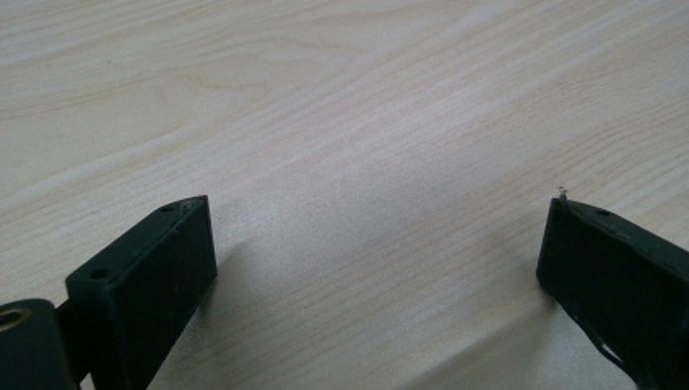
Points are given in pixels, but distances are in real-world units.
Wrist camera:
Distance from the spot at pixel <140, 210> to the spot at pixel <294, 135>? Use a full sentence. The 3D distance between the spot at pixel <294, 135> and the spot at pixel <140, 210> comes to 55 mm.
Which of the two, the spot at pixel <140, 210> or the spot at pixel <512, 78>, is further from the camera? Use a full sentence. Given the spot at pixel <140, 210> and the spot at pixel <512, 78>, the farther one from the lens is the spot at pixel <512, 78>.
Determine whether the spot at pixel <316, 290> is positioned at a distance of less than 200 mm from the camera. Yes
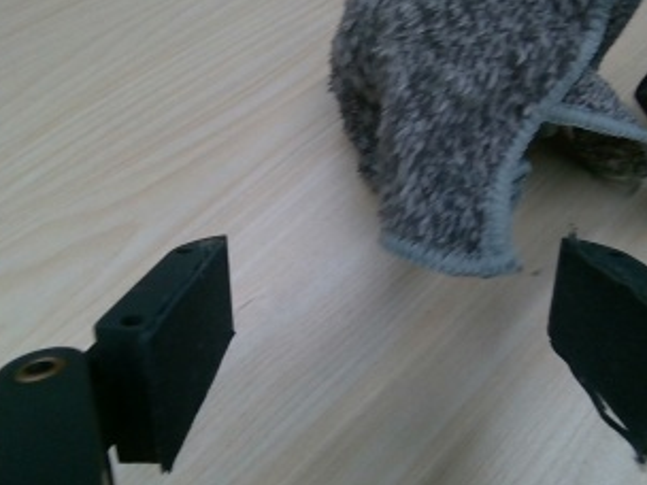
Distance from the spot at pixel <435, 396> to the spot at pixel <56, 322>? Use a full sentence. The 3D distance between the spot at pixel <56, 322> and the spot at pixel <435, 396> comes to 133 mm.
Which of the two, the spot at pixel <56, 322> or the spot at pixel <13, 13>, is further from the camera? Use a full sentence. Given the spot at pixel <56, 322> and the spot at pixel <13, 13>, the farther one from the lens is the spot at pixel <13, 13>.
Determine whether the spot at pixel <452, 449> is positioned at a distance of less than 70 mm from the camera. No
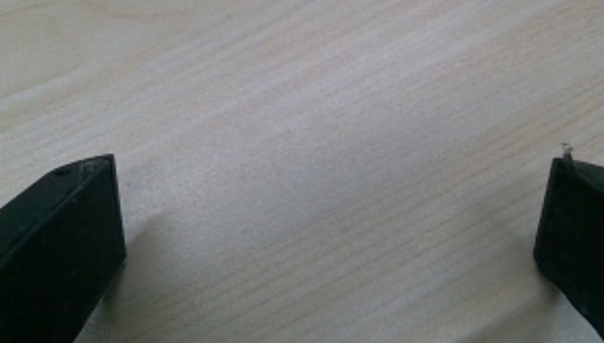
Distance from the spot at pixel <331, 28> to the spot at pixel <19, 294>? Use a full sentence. The 3D distance between the spot at pixel <19, 294> and the spot at pixel <331, 28> comes to 101 mm.
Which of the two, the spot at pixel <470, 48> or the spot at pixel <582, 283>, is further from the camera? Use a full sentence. Given the spot at pixel <470, 48> and the spot at pixel <582, 283>, the farther one from the lens is the spot at pixel <470, 48>.
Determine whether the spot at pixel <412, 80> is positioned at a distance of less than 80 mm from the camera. No
